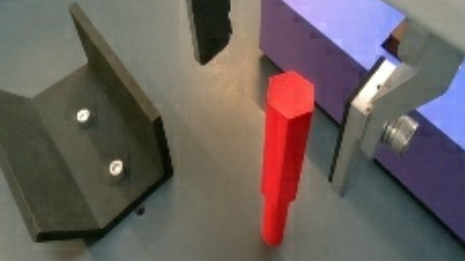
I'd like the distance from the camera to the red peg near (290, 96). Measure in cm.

~14 centimeters

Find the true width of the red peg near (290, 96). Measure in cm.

~2 centimeters

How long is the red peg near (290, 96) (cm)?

~10 centimeters

